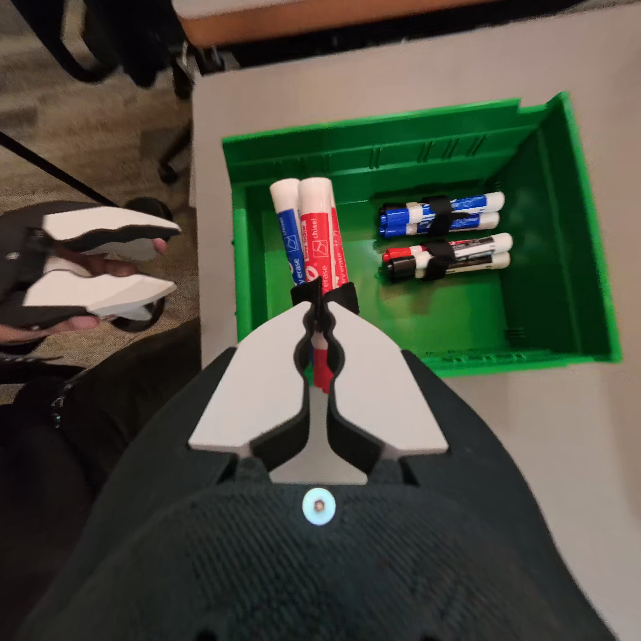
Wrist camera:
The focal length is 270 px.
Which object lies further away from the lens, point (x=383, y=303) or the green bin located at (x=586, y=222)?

point (x=383, y=303)

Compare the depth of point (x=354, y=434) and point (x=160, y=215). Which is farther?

point (x=160, y=215)

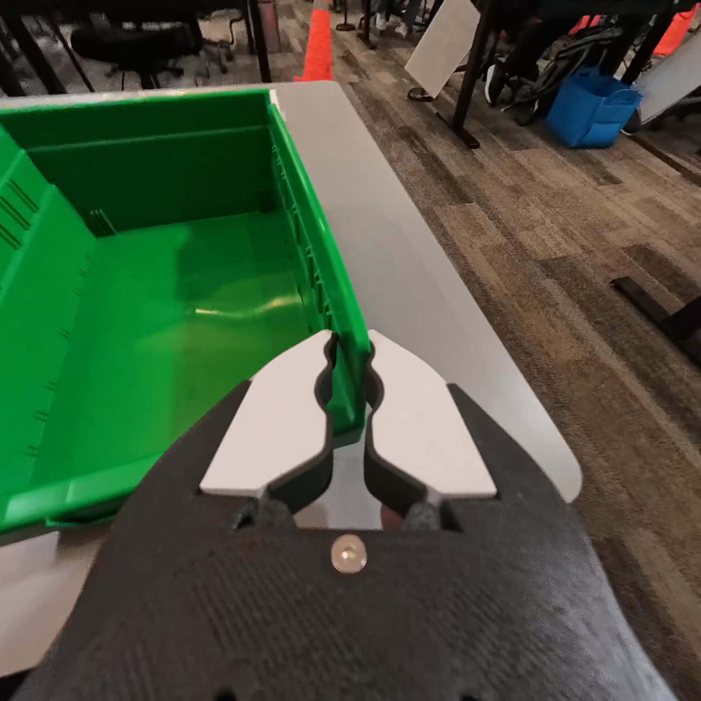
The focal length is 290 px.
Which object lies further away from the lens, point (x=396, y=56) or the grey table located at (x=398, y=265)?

point (x=396, y=56)

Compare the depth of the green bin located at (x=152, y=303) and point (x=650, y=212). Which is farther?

point (x=650, y=212)

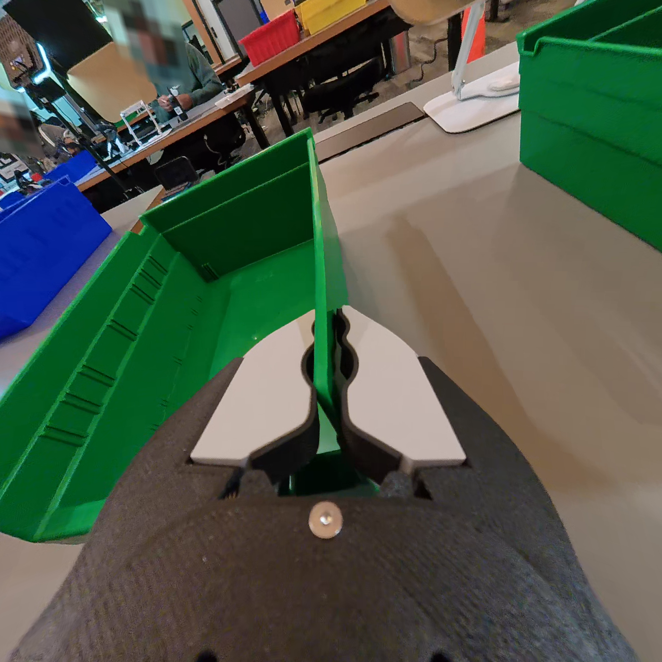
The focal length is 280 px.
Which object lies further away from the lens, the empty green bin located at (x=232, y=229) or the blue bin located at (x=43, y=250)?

blue bin

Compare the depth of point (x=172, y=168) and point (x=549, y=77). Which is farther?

point (x=172, y=168)

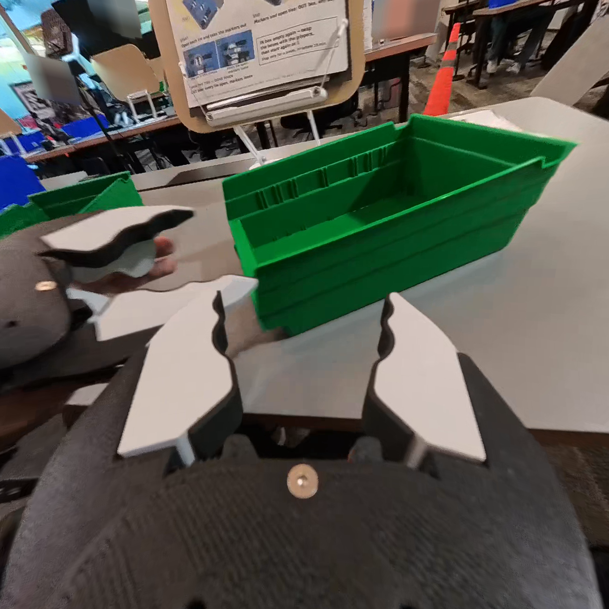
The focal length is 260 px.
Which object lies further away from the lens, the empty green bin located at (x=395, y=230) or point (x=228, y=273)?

point (x=228, y=273)

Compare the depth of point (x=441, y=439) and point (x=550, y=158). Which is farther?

point (x=550, y=158)

